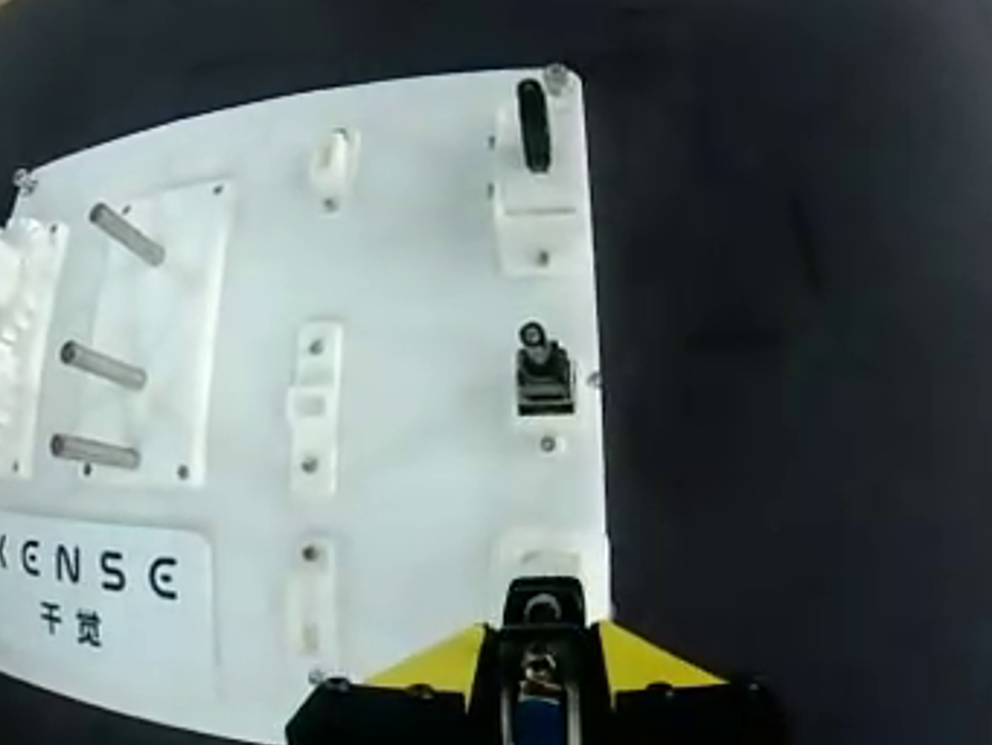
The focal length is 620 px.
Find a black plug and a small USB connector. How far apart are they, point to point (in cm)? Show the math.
Black plug: at (548, 373), depth ≈ 17.5 cm
Small USB connector: at (536, 723), depth ≈ 8.6 cm
Offset across the image ≈ 5.8 cm
Depth offset = 17.5 − 8.6 = 8.9 cm
Total distance = √(offset across the image² + depth offset²) = √(5.8² + 8.9²) = 10.6 cm
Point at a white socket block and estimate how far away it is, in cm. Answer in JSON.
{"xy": [548, 551], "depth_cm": 18.8}
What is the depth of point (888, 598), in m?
0.193
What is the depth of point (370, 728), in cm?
6.5
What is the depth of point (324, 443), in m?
0.192
